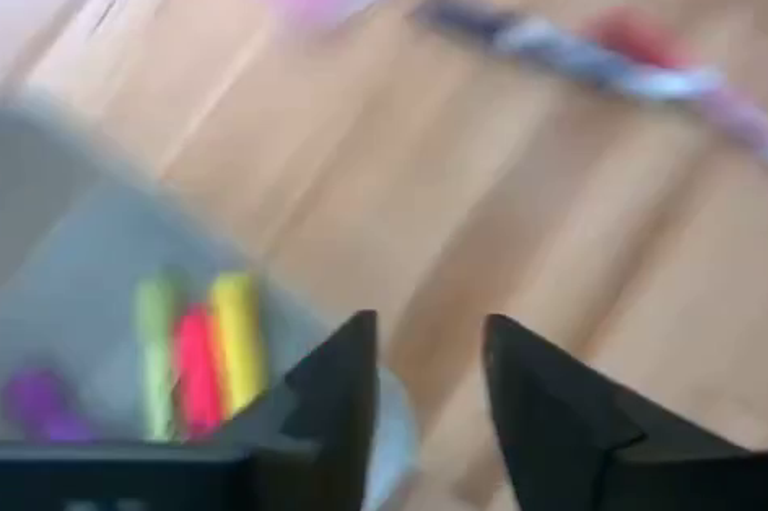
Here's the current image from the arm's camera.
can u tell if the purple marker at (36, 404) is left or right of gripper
left

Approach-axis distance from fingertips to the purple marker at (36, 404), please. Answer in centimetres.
9.6

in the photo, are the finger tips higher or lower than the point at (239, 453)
higher

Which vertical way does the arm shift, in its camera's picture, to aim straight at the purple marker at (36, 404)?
down

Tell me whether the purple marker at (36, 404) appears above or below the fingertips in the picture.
below

